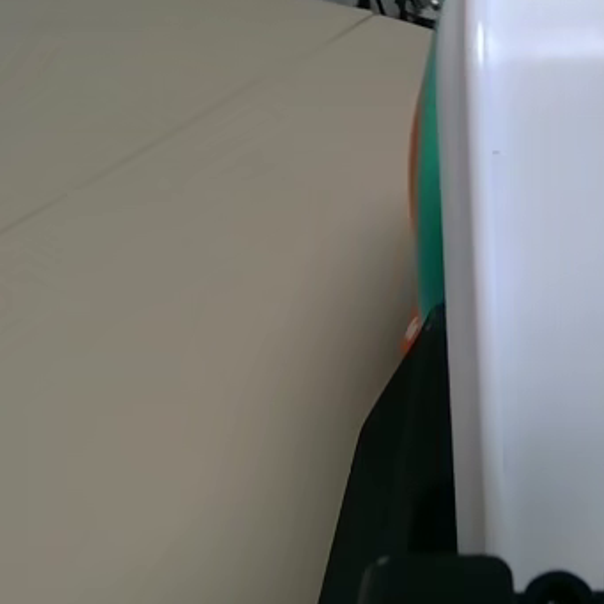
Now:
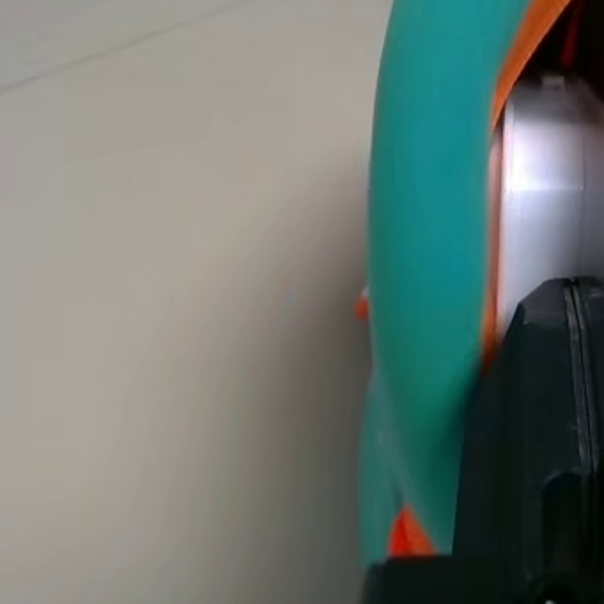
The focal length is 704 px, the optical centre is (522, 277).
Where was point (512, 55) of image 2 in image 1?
hidden
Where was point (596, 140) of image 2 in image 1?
moved
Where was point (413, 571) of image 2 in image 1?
on the gripper
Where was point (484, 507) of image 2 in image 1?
on the gripper
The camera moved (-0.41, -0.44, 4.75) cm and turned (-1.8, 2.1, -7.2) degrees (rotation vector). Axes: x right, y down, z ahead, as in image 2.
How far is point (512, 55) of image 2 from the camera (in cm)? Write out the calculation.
Same point in image 1: hidden, so can't triangulate
Estimated depth ≈ 11.6 cm
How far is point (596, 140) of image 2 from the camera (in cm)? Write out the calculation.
Same point in image 1: it moved, so can't triangulate
Estimated depth ≈ 11.5 cm
